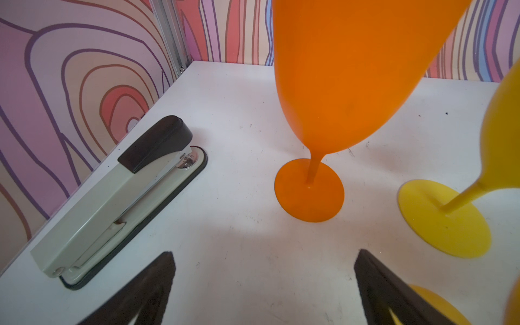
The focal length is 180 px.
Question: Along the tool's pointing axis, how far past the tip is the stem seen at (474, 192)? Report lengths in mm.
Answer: 58

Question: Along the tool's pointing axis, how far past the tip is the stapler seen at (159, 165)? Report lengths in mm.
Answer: 93

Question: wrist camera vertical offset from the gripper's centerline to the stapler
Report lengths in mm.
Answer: 6 up

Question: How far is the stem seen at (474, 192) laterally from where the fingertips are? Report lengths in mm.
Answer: 175 to the right

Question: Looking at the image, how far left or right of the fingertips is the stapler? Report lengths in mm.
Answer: 95 to the left

